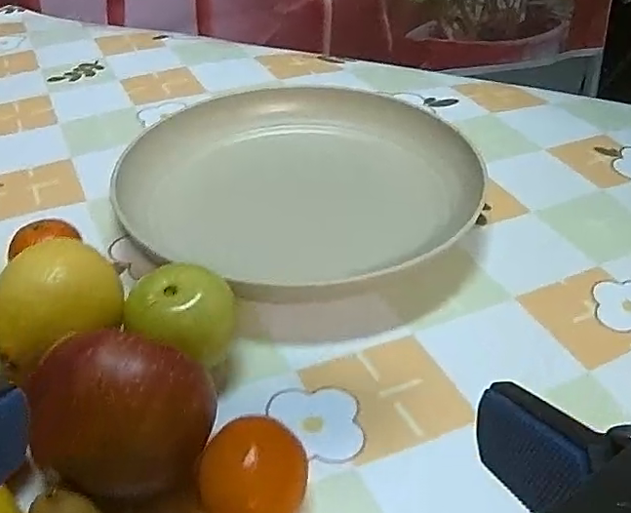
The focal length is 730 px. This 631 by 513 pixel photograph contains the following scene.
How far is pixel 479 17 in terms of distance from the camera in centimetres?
118.7

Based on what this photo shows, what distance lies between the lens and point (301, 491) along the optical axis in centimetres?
23.1

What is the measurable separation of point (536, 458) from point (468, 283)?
240mm

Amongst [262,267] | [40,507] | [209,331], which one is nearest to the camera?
[40,507]

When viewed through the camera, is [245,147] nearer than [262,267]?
No

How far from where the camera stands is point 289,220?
383 millimetres

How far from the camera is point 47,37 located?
0.625 meters

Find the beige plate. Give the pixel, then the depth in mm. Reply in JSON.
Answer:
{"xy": [303, 191], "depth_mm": 402}

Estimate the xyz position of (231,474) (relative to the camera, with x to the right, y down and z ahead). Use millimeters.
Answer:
(-26, 70, 225)

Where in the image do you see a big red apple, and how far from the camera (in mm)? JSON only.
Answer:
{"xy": [120, 413], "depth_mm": 220}

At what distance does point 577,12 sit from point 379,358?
1.170 metres

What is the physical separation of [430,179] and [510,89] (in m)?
0.172

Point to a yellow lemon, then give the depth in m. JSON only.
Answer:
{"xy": [57, 303], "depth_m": 0.267}

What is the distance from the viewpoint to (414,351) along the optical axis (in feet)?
1.024

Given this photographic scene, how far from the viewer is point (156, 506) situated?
24.8cm

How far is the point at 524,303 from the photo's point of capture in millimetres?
335

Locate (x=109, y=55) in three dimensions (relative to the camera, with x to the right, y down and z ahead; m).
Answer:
(-0.173, -0.170, 0.583)

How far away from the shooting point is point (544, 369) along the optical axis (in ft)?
0.984

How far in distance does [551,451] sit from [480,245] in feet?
0.893

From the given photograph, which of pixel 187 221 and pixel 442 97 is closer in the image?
pixel 187 221
